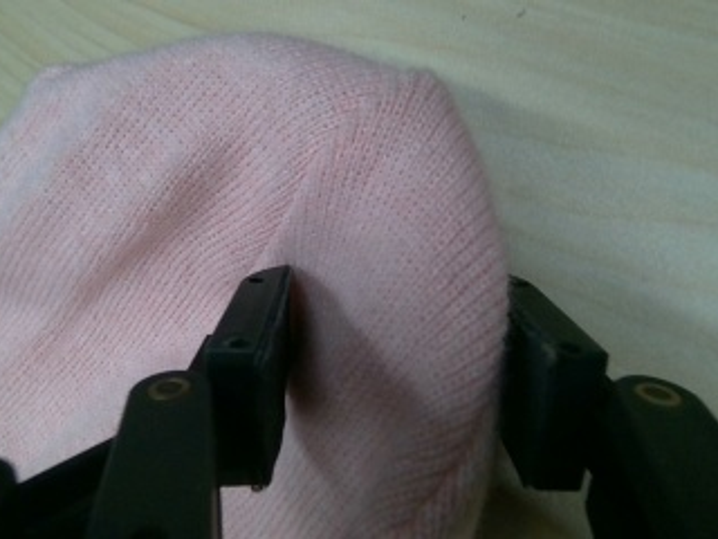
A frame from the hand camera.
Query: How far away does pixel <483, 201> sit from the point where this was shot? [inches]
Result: 3.3
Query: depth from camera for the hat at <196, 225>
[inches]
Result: 4.0
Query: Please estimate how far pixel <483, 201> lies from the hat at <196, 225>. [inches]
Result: 2.3
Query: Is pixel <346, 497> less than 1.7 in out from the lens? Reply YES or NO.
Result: NO.
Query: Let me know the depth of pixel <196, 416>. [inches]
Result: 2.4
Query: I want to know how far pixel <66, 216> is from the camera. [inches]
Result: 4.0
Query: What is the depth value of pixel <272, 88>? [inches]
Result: 3.6
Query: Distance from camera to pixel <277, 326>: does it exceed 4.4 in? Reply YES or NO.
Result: NO.
